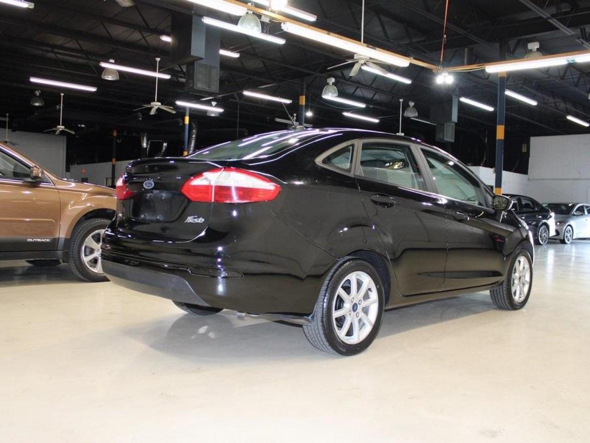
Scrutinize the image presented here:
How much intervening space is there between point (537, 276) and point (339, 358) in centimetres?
503

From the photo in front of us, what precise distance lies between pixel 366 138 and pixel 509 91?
12555mm

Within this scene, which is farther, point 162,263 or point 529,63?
point 529,63

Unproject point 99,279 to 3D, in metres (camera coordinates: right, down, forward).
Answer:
(-2.09, 0.62, 5.18)

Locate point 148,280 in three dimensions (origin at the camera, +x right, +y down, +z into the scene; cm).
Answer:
(-77, 31, 257)

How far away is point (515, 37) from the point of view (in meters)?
11.8

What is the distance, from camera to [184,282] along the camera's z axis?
2.44 m

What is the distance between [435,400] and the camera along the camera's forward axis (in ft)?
7.67

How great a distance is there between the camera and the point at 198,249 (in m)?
2.45

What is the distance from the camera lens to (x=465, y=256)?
3697 mm

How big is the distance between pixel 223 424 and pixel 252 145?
1723 mm

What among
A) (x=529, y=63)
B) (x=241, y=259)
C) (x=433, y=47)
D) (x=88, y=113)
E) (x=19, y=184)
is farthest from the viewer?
(x=88, y=113)

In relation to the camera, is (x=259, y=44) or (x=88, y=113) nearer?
(x=259, y=44)

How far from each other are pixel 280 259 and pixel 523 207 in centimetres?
1186

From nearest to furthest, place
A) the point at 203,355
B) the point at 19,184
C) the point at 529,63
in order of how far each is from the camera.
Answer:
the point at 203,355 → the point at 19,184 → the point at 529,63

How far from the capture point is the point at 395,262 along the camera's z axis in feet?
10.2

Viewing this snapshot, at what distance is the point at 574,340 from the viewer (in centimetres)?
351

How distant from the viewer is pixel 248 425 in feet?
6.60

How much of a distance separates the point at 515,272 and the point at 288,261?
8.92 feet

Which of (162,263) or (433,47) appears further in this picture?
(433,47)

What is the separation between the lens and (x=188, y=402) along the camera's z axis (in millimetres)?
2217

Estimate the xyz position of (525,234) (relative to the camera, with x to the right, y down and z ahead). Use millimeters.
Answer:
(2118, 123, 4488)

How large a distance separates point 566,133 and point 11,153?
1132 inches
